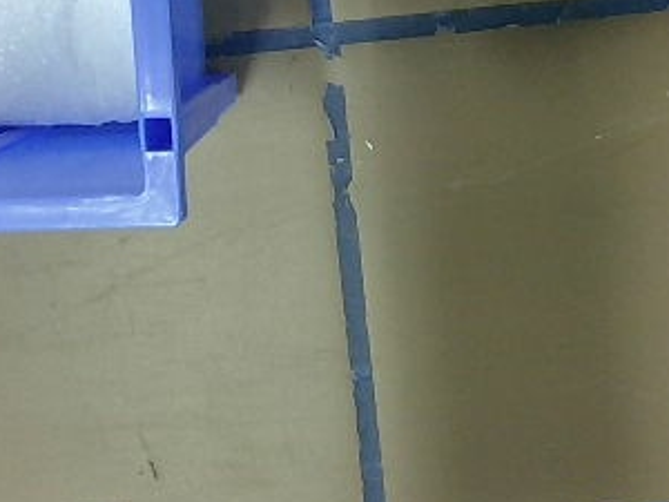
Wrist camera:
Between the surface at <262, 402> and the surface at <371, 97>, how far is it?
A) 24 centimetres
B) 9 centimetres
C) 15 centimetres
C
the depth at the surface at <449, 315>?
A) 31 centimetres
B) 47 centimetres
B
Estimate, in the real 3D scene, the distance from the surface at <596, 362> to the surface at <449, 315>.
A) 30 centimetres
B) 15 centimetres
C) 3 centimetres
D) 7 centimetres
D
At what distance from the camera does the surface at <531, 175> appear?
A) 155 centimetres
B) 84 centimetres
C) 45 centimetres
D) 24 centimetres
C
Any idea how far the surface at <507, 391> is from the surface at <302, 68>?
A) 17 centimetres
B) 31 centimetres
A
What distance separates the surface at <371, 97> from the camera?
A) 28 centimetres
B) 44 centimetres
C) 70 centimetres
B
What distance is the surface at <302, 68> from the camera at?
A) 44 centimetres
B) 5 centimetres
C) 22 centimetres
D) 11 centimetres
A
